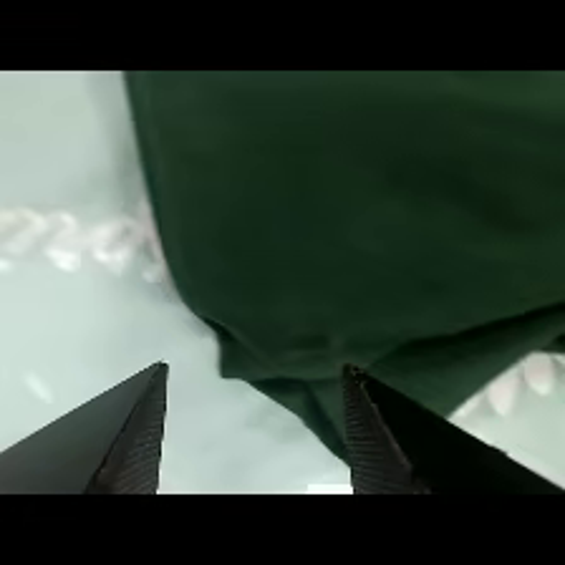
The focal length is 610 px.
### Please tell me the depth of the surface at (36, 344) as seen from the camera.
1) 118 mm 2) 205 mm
2)

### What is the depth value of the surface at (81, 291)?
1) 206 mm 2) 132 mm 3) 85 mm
1)

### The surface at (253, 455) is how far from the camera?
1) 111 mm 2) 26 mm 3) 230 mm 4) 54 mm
3)

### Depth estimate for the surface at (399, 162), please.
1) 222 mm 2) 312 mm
1)

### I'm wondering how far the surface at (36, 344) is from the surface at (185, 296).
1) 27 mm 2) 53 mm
2)

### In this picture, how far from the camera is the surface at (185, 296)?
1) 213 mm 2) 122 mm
1)

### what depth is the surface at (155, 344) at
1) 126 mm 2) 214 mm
2)

